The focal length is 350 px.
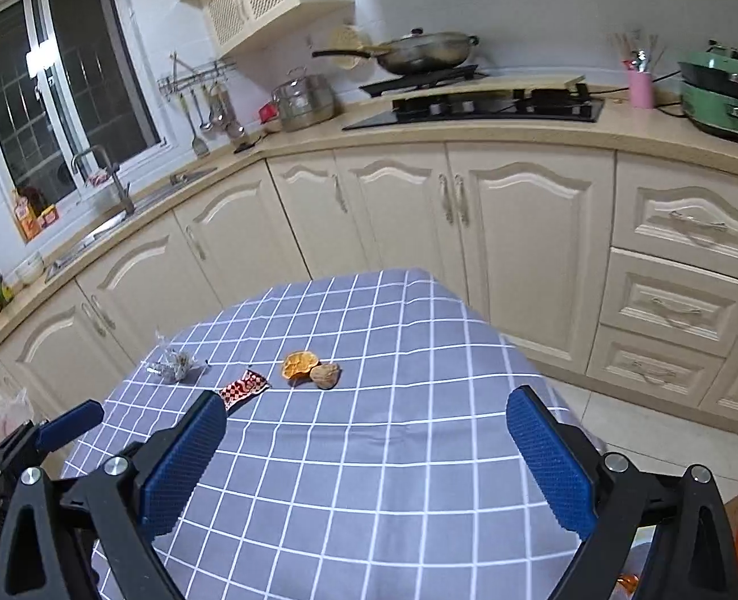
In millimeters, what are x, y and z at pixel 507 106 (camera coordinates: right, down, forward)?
(374, -520, 791)

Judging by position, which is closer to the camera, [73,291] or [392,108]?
[73,291]

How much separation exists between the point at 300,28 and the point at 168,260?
133.8 centimetres

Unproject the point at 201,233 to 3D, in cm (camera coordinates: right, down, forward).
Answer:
(-62.1, -24.3, 118.1)

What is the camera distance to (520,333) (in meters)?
0.999

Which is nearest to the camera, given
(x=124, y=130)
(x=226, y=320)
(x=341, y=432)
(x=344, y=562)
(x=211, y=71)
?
(x=344, y=562)

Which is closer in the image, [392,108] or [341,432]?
[341,432]

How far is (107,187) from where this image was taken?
1278mm

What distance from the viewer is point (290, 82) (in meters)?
1.362

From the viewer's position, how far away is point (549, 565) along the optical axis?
0.145 meters

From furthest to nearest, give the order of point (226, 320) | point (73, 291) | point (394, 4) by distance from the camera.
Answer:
point (394, 4)
point (73, 291)
point (226, 320)

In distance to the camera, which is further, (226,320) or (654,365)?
(654,365)

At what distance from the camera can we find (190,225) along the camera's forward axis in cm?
114.1

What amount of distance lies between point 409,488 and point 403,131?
830 mm

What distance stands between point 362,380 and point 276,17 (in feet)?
4.979

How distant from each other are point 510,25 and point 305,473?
1365 millimetres

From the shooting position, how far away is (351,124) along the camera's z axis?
113.0cm

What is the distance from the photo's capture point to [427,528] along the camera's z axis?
0.636 ft

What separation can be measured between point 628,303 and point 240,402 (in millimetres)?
840

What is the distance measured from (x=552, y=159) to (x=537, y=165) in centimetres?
4.1

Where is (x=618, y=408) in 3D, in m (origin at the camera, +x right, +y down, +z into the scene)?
(0.777, 0.343, 0.850)

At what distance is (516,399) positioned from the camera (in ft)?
0.356

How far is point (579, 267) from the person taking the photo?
2.406 ft
